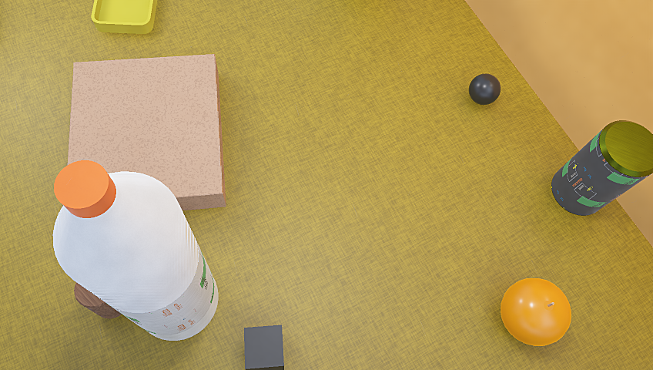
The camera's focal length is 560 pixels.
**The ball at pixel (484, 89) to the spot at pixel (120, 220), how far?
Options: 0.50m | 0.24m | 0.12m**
0.50m

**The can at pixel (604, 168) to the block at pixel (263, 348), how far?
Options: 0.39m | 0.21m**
0.39m

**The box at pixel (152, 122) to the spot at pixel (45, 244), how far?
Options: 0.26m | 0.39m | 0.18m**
0.18m

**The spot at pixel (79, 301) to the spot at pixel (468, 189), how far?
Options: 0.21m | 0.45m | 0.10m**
0.45m

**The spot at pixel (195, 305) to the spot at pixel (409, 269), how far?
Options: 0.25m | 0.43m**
0.25m

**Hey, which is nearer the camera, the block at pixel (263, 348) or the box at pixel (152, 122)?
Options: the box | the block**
the block

